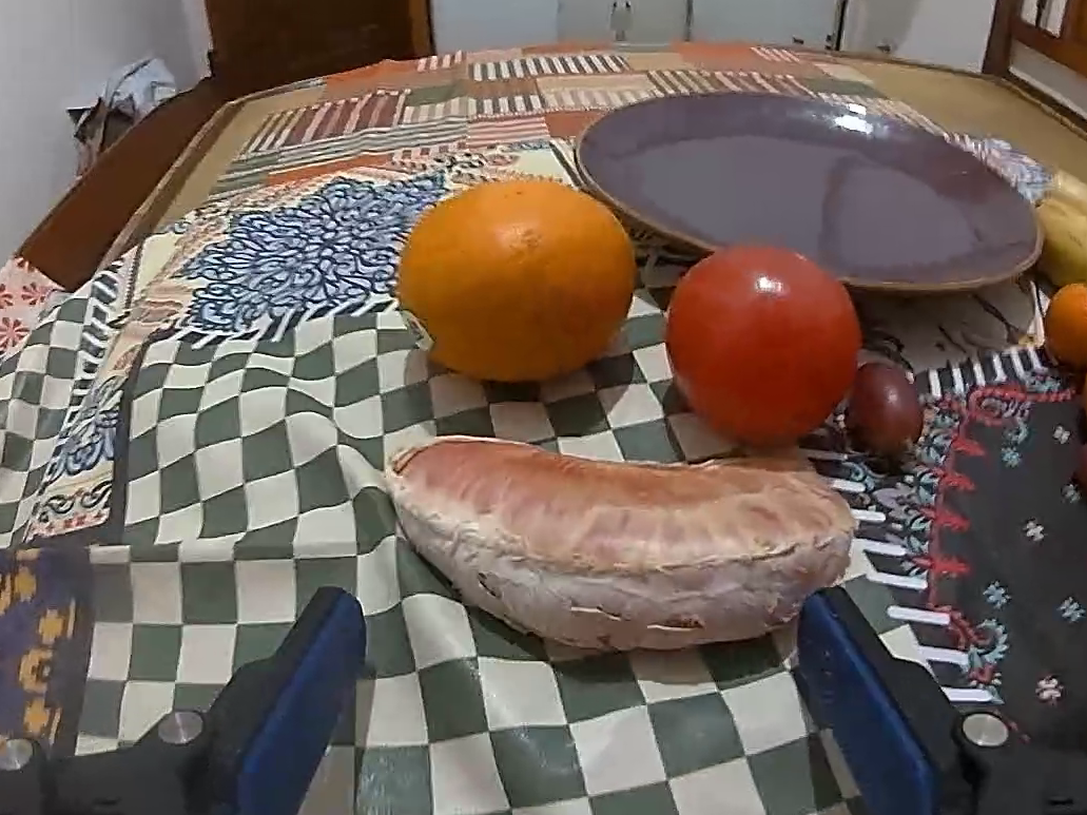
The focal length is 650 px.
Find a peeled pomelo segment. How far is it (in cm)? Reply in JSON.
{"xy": [621, 541], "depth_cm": 11.4}
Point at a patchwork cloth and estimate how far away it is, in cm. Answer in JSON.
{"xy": [476, 799], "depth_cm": 10.1}
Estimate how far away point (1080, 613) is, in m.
0.116
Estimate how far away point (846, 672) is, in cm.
8.6
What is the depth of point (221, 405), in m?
0.165
